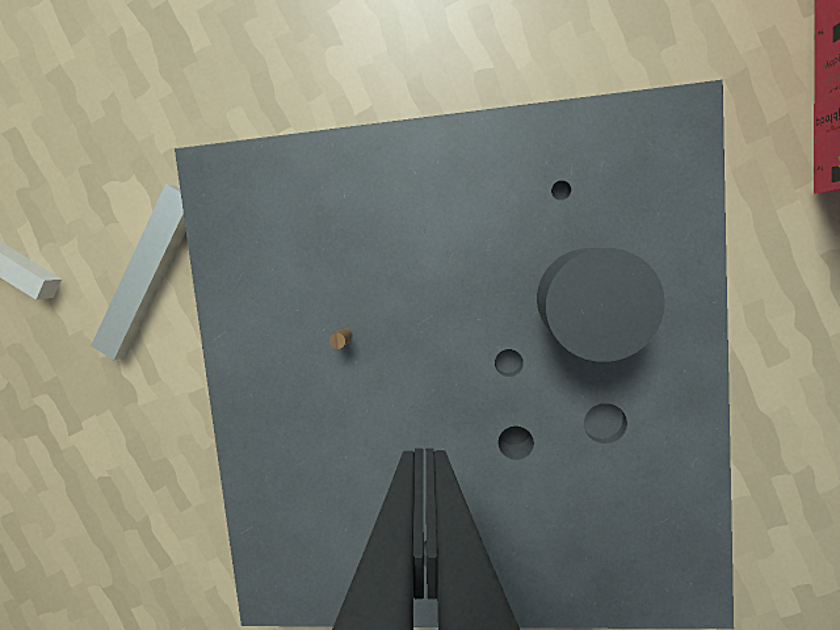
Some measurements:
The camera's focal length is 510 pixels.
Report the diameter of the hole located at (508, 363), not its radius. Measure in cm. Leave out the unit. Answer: 1
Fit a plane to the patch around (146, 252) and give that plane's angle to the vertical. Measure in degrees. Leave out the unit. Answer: 90
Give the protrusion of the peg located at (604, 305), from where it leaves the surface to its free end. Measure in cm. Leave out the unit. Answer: 3
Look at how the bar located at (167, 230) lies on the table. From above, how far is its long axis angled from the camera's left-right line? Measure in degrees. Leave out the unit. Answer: 60
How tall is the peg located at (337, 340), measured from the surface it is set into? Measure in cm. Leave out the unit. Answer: 1
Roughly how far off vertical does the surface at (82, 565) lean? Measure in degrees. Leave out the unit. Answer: 90
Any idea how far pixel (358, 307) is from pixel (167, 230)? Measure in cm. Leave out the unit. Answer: 10
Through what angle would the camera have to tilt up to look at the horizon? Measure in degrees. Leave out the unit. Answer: 80
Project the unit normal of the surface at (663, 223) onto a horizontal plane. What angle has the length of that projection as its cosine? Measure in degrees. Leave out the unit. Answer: 90
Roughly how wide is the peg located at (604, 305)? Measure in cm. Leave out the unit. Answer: 4
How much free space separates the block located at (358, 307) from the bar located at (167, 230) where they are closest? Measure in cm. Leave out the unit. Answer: 1
